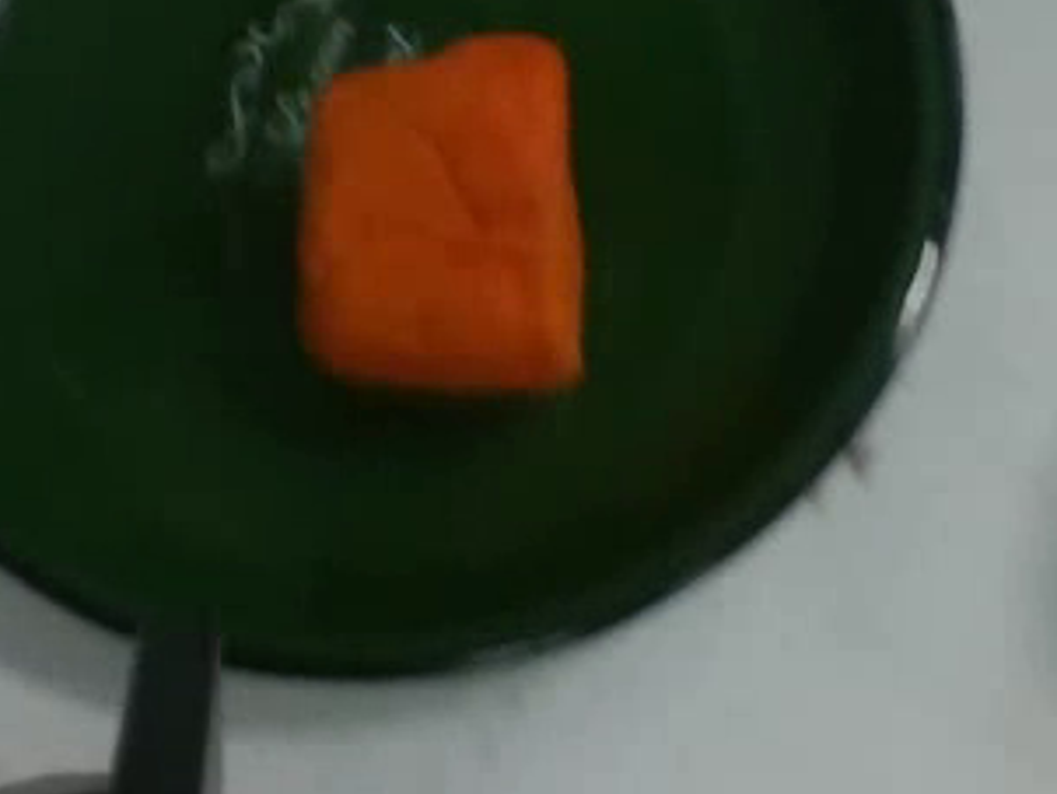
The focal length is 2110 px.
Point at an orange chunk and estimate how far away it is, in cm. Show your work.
Pixel: (439, 176)
Edges: (441, 54), (441, 390)
Span in pixels = 390 - 54 = 336 px
True span ~ 6.0 cm
Depth = focal length * true span / span in pixels = 2110 * 6.0 / 336 = 37.7 cm
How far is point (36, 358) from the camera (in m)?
0.41
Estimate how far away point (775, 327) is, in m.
0.39
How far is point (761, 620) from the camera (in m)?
0.39
